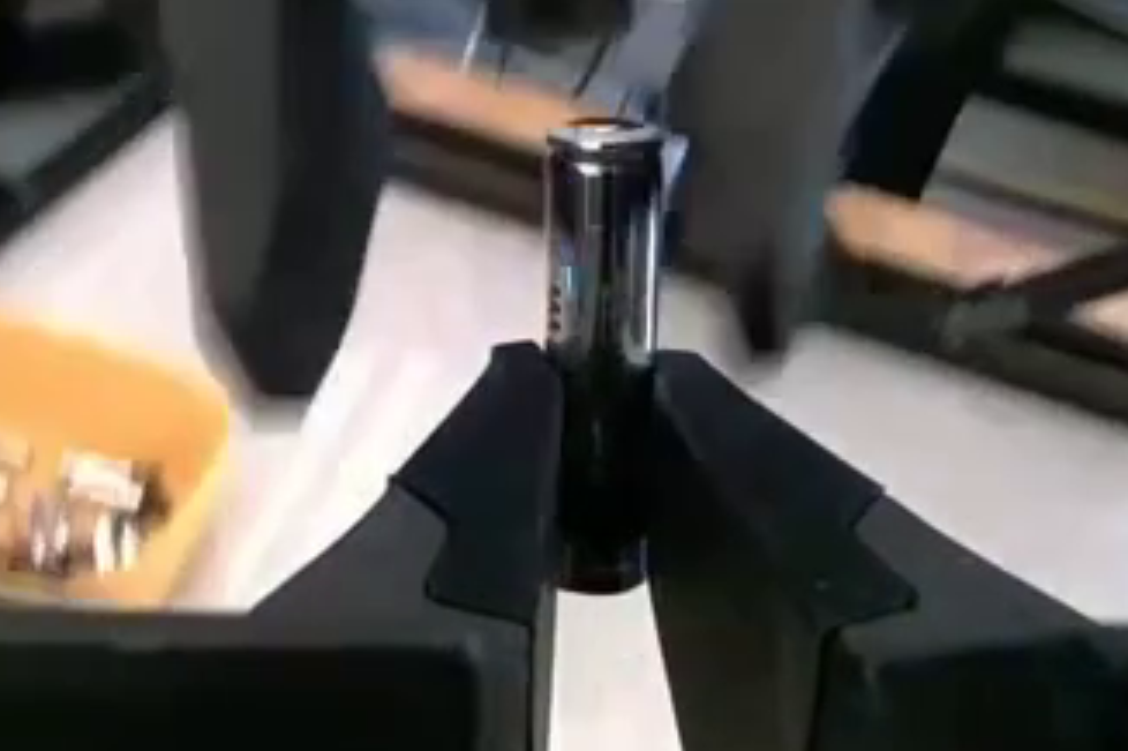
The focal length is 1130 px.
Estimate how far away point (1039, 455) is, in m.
0.607
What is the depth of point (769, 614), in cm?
6.7
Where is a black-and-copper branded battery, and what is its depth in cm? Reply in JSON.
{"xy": [607, 157], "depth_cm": 9.8}
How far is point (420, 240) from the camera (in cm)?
68.0
